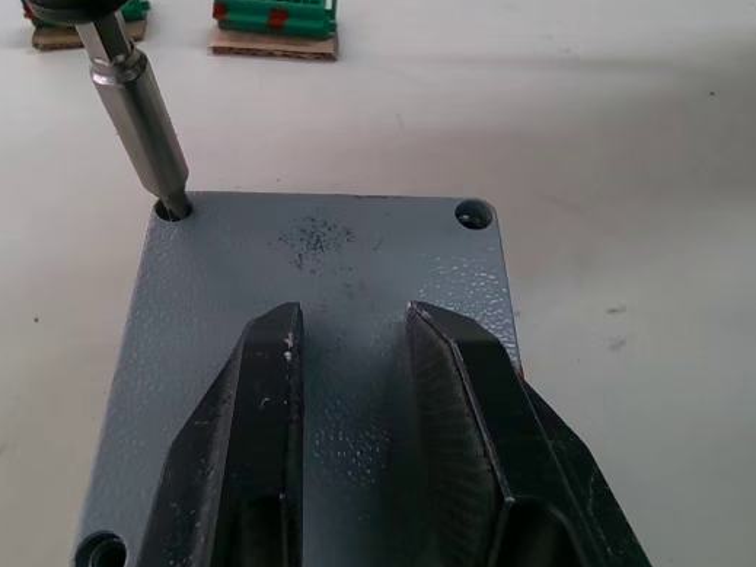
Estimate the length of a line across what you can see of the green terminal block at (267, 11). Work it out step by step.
True span ≈ 4.7 cm
Endpoints: (213, 9), (335, 15)
Span in the image = √((335 - 213)² + (15 - 9)²) = 122 px
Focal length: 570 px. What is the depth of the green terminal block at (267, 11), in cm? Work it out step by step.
Depth = focal length · true span / span in the image = 570 · 4.7 / 122 = 22.0 cm
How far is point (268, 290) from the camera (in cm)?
10.7
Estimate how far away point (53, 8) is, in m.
0.07
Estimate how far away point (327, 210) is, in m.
0.12
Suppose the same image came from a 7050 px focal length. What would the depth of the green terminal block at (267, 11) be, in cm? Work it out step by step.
Depth = focal length · true span / span in the image = 7050 · 4.7 / 122 = 271.6 cm
